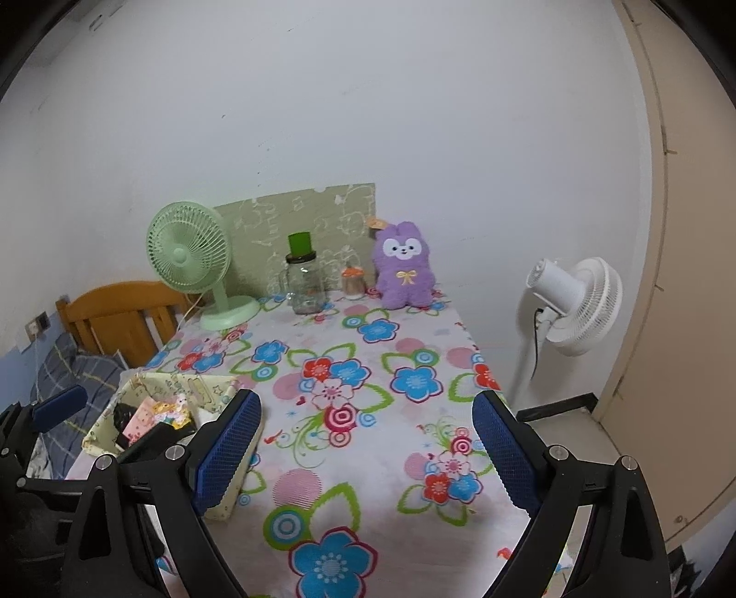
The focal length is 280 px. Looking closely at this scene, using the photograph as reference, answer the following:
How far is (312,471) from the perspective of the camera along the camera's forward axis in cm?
29.4

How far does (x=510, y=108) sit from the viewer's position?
0.546 meters

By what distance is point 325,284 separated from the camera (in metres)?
0.781

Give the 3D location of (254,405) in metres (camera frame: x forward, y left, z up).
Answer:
(0.104, 0.045, -0.036)

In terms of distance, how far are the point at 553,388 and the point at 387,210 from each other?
99.8 cm

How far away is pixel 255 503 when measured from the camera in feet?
0.821

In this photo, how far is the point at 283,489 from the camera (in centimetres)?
27.1

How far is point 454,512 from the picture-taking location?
23.0 centimetres

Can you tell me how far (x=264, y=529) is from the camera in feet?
0.727

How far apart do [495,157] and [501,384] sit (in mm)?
782

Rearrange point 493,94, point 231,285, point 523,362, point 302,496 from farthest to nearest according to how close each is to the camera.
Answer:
point 523,362, point 231,285, point 493,94, point 302,496

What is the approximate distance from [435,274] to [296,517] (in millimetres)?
681

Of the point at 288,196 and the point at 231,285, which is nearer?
the point at 288,196

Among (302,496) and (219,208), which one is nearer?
(302,496)

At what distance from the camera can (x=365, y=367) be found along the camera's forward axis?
46.8cm

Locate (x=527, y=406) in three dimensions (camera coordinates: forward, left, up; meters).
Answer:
(1.052, -0.708, -0.400)

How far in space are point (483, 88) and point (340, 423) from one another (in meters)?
0.841
